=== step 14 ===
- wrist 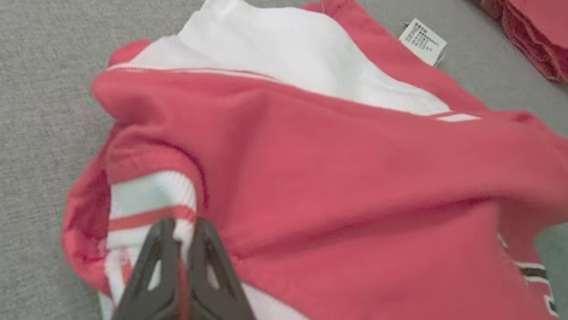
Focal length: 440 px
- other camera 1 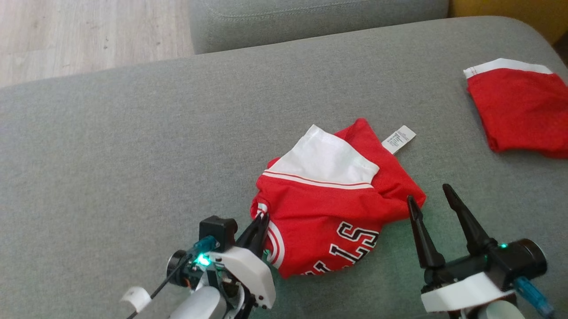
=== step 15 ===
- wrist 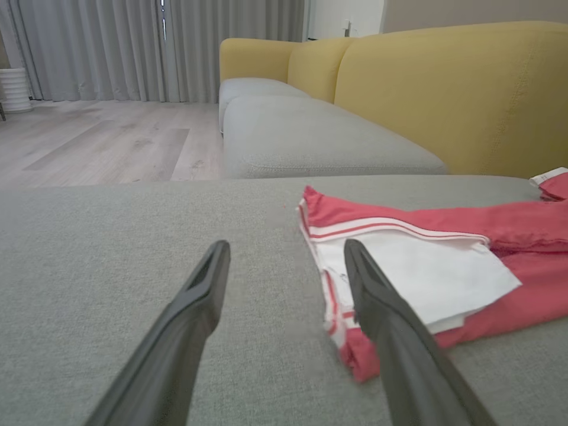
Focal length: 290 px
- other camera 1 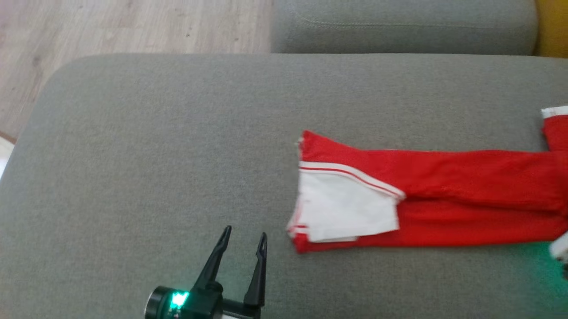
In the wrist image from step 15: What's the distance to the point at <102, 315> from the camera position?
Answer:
Looks like 0.195 metres.
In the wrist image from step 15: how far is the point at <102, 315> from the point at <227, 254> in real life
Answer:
Estimated: 0.156 metres.
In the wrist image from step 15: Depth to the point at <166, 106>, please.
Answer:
3.024 metres.
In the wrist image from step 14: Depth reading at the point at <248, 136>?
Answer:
Roughly 0.127 metres.
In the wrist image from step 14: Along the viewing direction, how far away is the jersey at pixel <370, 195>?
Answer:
The depth is 0.130 metres.
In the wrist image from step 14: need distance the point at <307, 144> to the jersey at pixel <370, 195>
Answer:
0.023 metres or so.
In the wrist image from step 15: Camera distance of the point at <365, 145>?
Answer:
The point at <365, 145> sits about 0.732 metres away.
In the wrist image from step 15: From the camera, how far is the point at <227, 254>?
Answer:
Depth: 0.098 metres.
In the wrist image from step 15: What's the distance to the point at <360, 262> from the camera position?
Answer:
That's 0.090 metres.
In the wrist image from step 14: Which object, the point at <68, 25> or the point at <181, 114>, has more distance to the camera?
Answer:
the point at <68, 25>
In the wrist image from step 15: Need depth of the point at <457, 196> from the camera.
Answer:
Close to 0.419 metres.
